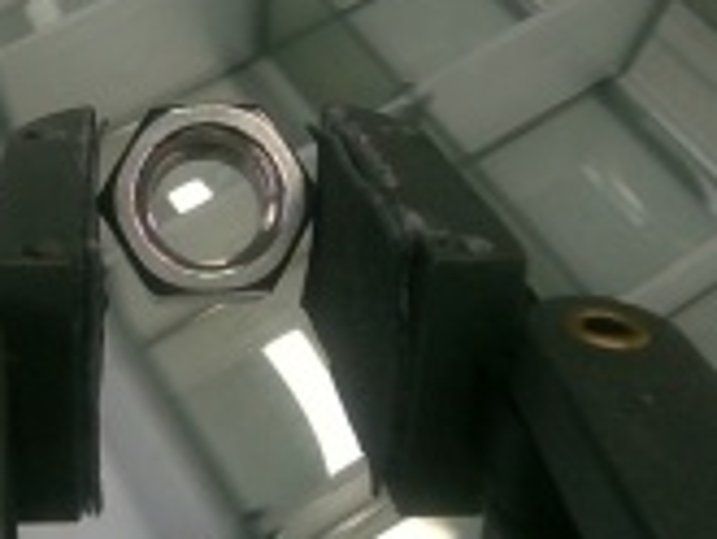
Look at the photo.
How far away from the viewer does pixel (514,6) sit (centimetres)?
Looks like 23 centimetres.
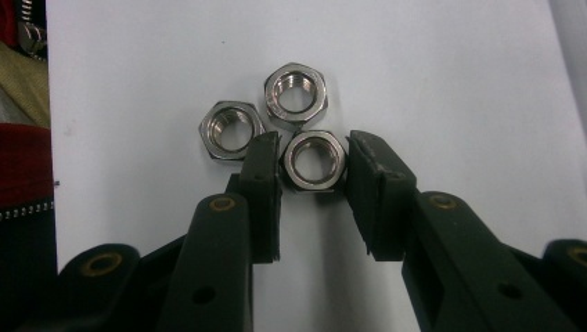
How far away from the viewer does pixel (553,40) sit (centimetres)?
Looks like 12 centimetres.
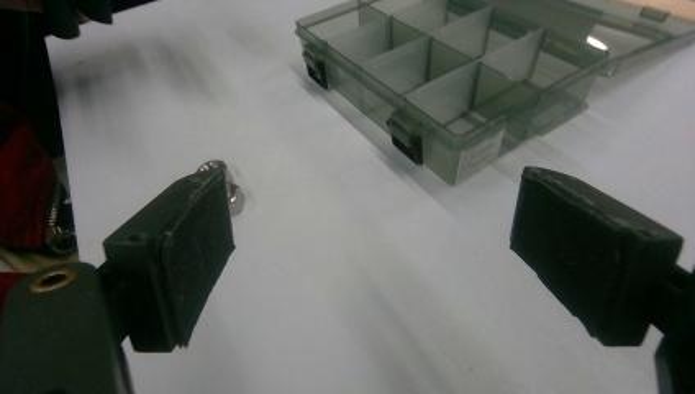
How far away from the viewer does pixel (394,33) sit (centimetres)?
Looks like 30 centimetres.
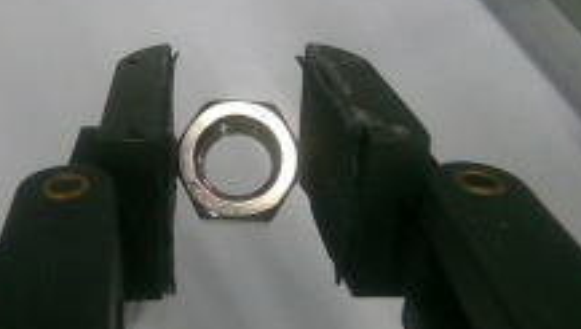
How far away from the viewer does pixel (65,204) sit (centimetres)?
Looks like 7 centimetres.
